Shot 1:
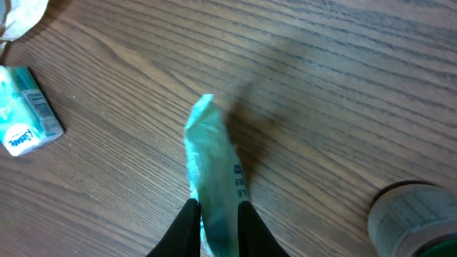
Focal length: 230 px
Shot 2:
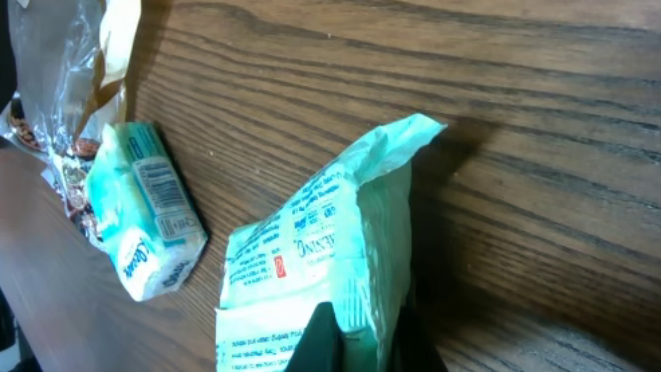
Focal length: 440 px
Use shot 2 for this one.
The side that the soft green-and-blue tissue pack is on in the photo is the left.
